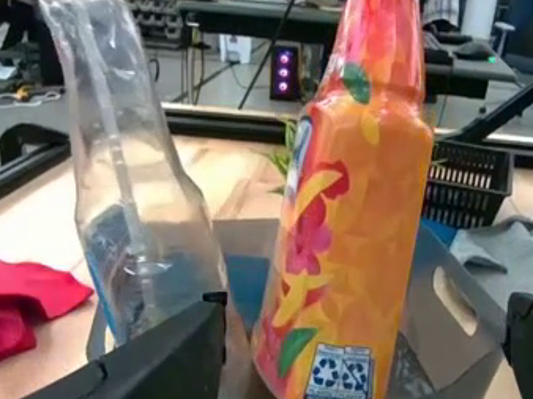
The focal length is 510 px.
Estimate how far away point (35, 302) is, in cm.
34.4
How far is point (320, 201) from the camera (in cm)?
20.0
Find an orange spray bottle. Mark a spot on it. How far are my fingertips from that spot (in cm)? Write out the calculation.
Where the fingertips would meet: at (370, 316), depth ≈ 11.0 cm
Orange spray bottle: at (342, 213), depth ≈ 19.8 cm
Forward = object depth − fingertip depth = 19.8 − 11.0 = 8.8 cm
Right of the fingertips ≈ -0.2 cm
Down from the fingertips ≈ -2.4 cm
Total distance = √(forward² + right² + down²) = √(8.8² + (-0.2)² + (-2.4)²) = 9.1 cm
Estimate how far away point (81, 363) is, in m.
0.309
